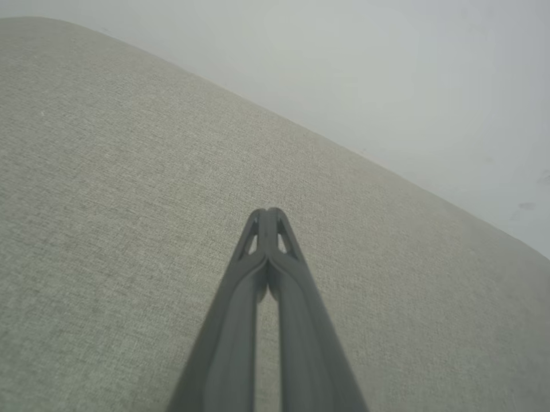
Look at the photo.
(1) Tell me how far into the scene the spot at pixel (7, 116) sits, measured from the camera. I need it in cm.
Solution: About 21.3 centimetres.
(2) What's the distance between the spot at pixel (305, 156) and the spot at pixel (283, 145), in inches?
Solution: About 1.3 inches.
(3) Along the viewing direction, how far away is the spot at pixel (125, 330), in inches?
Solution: About 6.2 inches.
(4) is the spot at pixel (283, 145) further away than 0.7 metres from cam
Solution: No.
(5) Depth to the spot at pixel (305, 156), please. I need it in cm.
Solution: About 36.9 centimetres.
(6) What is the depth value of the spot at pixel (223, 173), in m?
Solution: About 0.271 metres.
